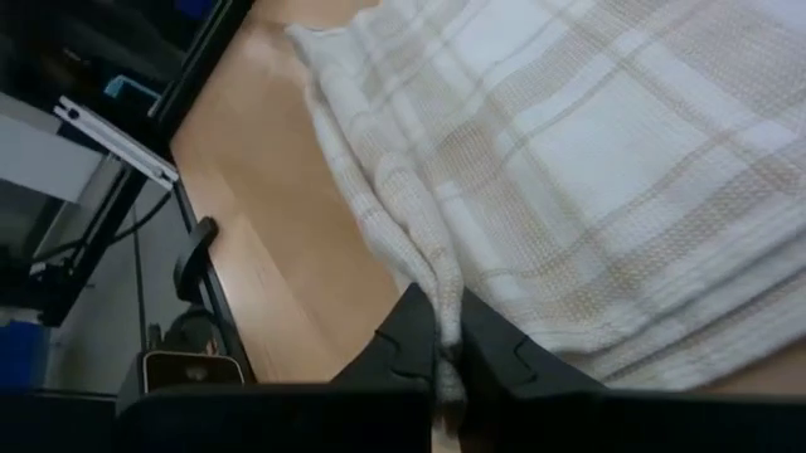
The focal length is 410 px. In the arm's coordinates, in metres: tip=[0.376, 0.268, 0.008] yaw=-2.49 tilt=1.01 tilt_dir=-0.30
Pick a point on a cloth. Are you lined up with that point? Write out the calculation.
Cloth: pixel (561, 137)
Going straight down, the gripper lands at: (485, 309)
Gap right in the image ≈ 0.030 m
Gap up in the image ≈ 0.050 m
Image right, in the arm's axes = (cos(yaw), sin(yaw)) = (cos(-2.49), sin(-2.49)) = (-0.795, -0.606)
Image up, in the arm's axes = (-sin(yaw), cos(yaw)) = (0.606, -0.795)
Move = gap right × image right + gap up × image up = 0.030 × (-0.795, -0.606) + 0.050 × (0.606, -0.795) = (0.006, -0.058) m
Target = tip + move = (0.376, 0.268) + (0.006, -0.058) = (0.382, 0.210) m
Distance to move = √(0.006² + (-0.058)²) = 0.058 m
Lined up (within 0.02 m)? 0.058 ≥ 0.02, so no
